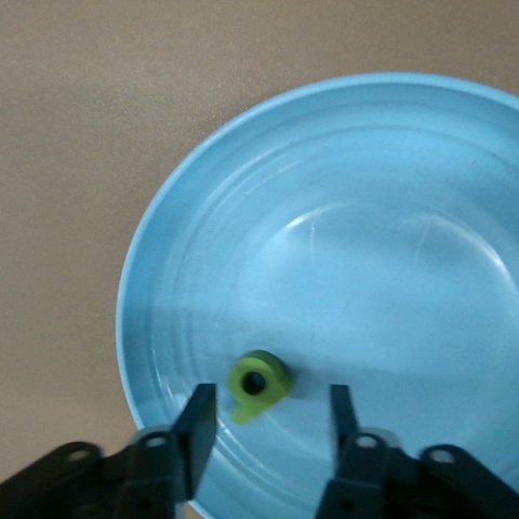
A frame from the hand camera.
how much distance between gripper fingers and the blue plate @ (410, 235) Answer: 0.091 m.
